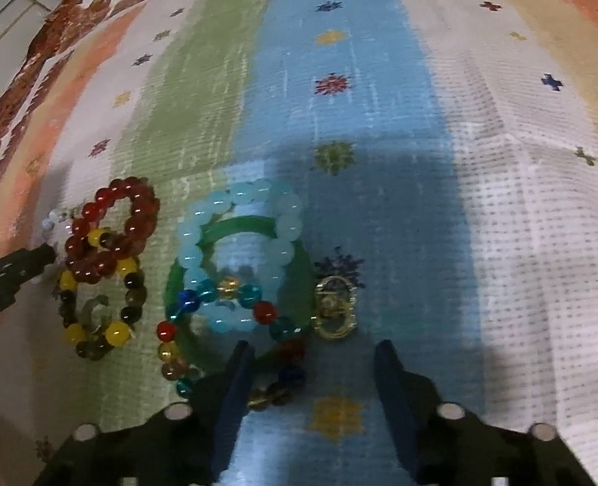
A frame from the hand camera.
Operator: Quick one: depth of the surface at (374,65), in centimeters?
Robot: It's roughly 17.8 cm from the lens.
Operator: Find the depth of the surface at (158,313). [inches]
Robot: Close to 5.9 in.
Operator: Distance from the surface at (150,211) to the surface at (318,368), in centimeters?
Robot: I'd say 12.5 cm.
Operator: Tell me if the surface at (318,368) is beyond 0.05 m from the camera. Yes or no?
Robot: Yes.
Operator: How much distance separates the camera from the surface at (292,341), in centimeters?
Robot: 12.4 cm from the camera.
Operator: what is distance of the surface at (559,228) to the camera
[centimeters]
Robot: 11.2 cm, roughly.
